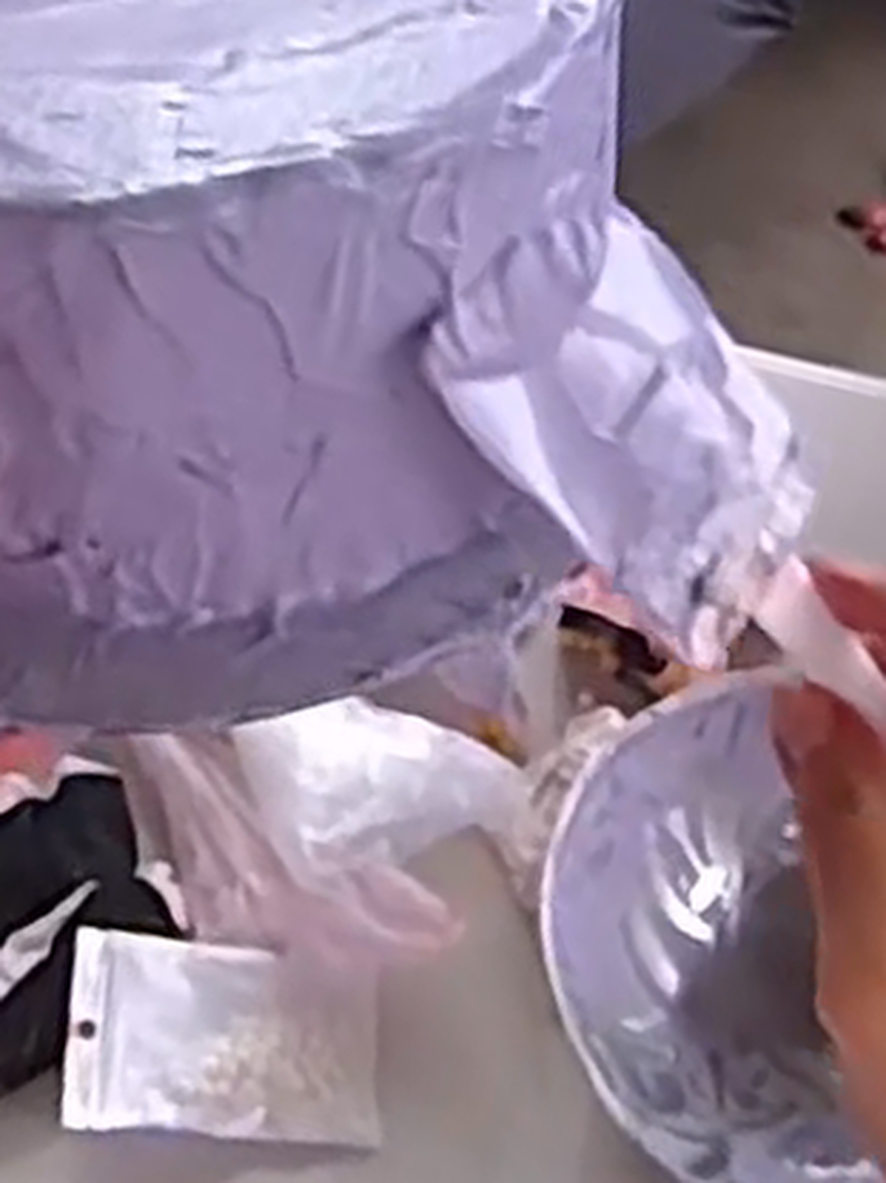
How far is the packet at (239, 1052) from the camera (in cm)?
77.9
